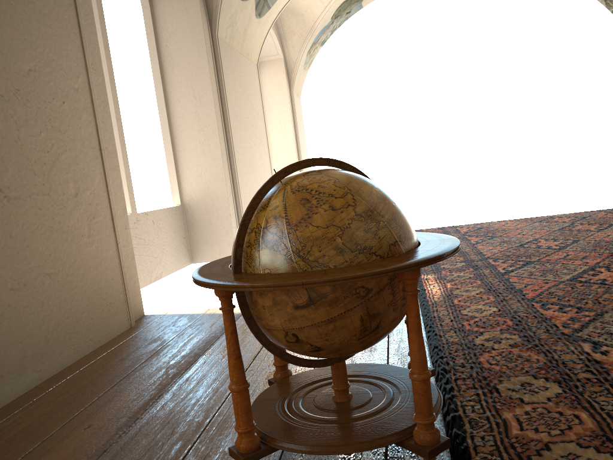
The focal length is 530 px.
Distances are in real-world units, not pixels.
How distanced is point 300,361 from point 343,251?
66cm

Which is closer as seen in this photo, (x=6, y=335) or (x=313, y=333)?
(x=313, y=333)

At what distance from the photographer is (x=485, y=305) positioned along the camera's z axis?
15.6ft

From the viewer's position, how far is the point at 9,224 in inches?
162

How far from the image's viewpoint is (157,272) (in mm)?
8711

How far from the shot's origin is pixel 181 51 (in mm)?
9638

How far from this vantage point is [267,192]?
2.38 m

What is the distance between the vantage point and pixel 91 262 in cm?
515

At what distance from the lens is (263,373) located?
3.85 meters

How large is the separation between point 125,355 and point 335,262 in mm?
3245

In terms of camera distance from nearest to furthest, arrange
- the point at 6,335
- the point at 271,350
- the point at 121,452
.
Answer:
1. the point at 271,350
2. the point at 121,452
3. the point at 6,335

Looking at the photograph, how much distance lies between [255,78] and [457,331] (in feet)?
32.8

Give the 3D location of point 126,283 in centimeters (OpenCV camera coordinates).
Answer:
(-195, 46, 575)

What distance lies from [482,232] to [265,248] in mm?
7695

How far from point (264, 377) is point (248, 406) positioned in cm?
147

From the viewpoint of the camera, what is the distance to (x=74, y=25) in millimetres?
5295

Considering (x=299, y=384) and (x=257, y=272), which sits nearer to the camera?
(x=257, y=272)

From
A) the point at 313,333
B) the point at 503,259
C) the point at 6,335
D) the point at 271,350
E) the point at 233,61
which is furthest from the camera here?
the point at 233,61

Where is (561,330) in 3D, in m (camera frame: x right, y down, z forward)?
(1.85, 0.65, 3.85)

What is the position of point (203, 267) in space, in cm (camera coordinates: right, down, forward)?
(-51, 13, 262)

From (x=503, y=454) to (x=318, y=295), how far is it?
1.13m

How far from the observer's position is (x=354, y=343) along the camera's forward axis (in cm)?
232

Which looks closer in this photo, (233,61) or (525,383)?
(525,383)
